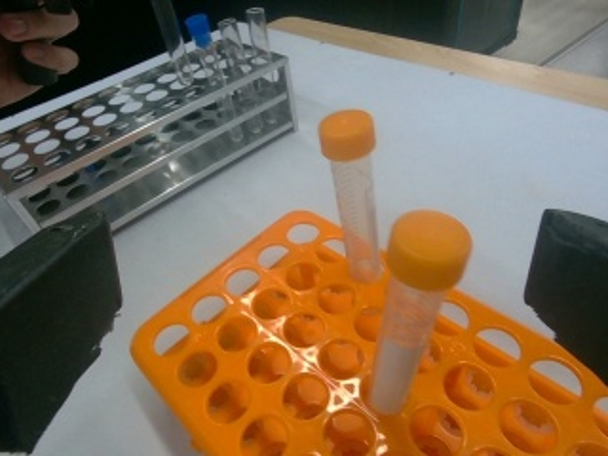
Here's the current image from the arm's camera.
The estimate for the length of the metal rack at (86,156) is 24 cm.
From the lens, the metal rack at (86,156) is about 29 cm away.
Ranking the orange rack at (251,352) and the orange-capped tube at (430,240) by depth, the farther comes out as the orange rack.
